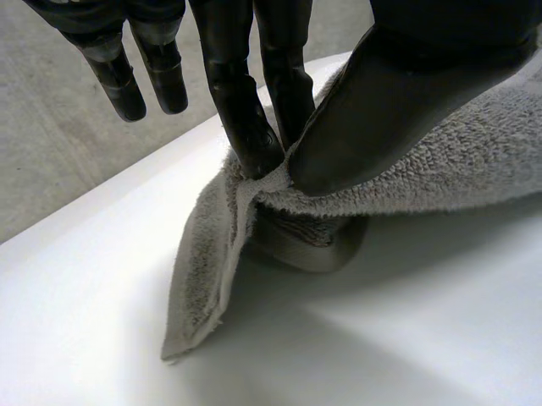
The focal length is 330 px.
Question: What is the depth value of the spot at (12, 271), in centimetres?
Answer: 41.4 centimetres

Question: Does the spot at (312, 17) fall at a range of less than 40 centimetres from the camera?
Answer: no

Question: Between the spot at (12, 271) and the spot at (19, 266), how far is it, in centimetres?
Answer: 1.1 centimetres

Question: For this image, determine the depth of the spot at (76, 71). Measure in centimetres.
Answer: 57.2 centimetres

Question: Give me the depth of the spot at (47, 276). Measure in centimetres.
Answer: 36.4 centimetres

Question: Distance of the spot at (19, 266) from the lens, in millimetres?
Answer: 423 millimetres

